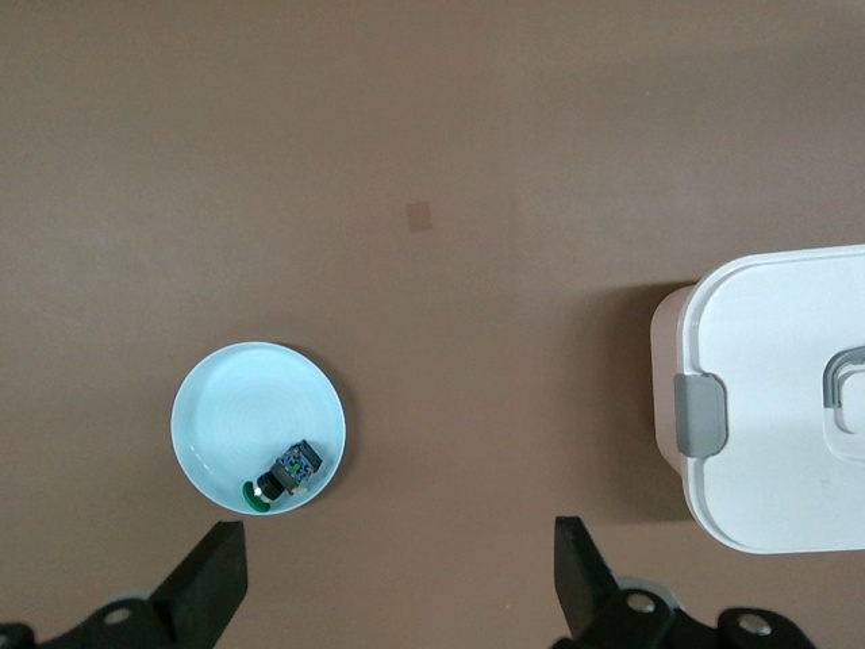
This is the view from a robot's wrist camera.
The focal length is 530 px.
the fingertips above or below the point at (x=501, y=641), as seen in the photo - Above.
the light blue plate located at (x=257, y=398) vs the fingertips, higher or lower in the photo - Higher.
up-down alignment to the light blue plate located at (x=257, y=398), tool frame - 0.045 m down.
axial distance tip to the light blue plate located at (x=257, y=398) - 0.392 m.
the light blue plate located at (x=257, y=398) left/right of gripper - Left.
